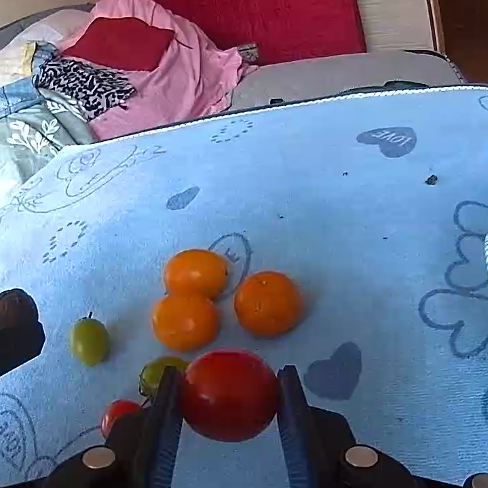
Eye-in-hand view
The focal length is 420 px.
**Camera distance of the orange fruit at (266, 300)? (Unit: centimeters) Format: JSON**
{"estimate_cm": 23.4}

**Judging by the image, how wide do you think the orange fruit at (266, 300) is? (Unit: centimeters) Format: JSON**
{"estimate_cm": 3.8}

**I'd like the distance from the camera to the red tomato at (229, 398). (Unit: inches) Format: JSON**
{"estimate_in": 4.4}

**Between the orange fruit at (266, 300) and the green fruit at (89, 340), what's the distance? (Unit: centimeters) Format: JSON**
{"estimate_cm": 11.9}

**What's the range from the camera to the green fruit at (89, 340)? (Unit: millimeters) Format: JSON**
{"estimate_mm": 261}

